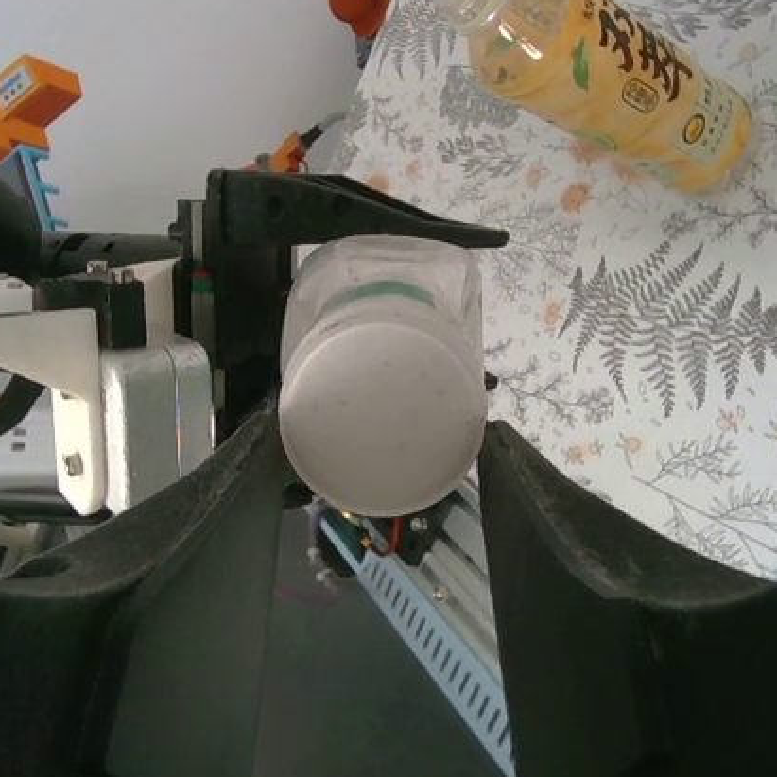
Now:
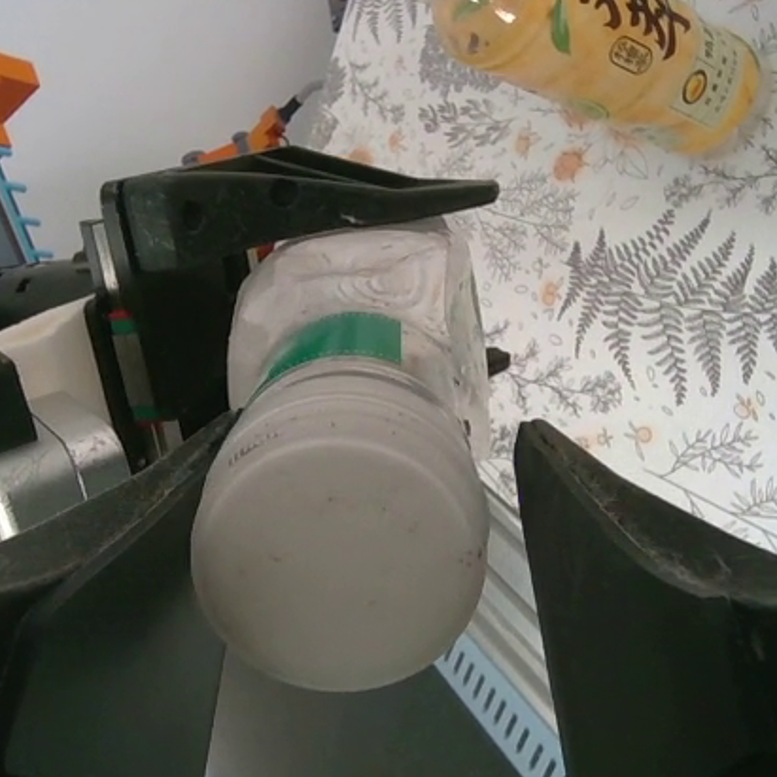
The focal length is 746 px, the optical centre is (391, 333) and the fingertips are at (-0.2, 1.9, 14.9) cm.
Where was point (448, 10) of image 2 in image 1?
[483, 45]
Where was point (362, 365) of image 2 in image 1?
[407, 299]
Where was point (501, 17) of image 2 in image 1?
[530, 54]
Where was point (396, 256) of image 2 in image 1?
[428, 254]
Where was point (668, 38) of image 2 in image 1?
[673, 84]
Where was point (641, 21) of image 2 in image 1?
[651, 67]
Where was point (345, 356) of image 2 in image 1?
[394, 294]
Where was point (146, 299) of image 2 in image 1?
[227, 266]
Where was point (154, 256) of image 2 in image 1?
[241, 232]
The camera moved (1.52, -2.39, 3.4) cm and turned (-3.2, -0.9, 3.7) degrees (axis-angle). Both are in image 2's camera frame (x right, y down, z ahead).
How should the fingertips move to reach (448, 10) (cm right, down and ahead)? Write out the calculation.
Same point in image 1: (483, 45)
Lens distortion: small
Corrected for the turn = (483, 45) rotated by (3.2, 0.9, -3.7) degrees = (477, -10)
Parallax in x = 477 - 448 = 29 px
Pixels from centre = 477 - 391 = 86 px
Depth = (focal length · move right - pixels from centre · move ahead) / parallax = (746 · 1.52 - 86 · 3.4) / 29 = (1133.92 - 292.4) / 29 = 841.52 / 29 = 29.0 cm
Right of the camera = (x - centre x) · depth / focal length = (448 - 391) · 29.0 / 746 = 2.2 cm
Down from the camera = (y - centre y) · depth / focal length = (10 - 333) · 29.0 / 746 = -12.6 cm
Offset = (right, down, depth) - fingertips = (2.2, -12.6, 29.0) - (-0.2, 1.9, 14.9) = (2.4, -14.5, 14.1) cm
Is that point where the fingertips would close? no
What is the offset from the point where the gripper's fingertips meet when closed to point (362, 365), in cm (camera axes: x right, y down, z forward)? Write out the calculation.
Same point in image 1: (407, 299)
Lens distortion: small
Corrected for the turn = (407, 299) rotated by (3.2, 0.9, -3.7) degrees = (415, 256)
Parallax in y = 256 - 365 = -109 px
Pixels from centre = 256 - 333 = -77 px
Depth = (focal length · move down - pixels from centre · move ahead) / parallax = (746 · (-2.39) - (-77) · 3.4) / (-109) = (-1782.94 - (-261.8)) / (-109) = -1521.14 / (-109) = 14.0 cm
Right of the camera = (x - centre x) · depth / focal length = (362 - 391) · 14.0 / 746 = -0.5 cm
Down from the camera = (y - centre y) · depth / focal length = (365 - 333) · 14.0 / 746 = 0.6 cm
Offset = (right, down, depth) - fingertips = (-0.5, 0.6, 14.0) - (-0.2, 1.9, 14.9) = (-0.3, -1.3, -0.9) cm
Is that point where the fingertips would close? maybe
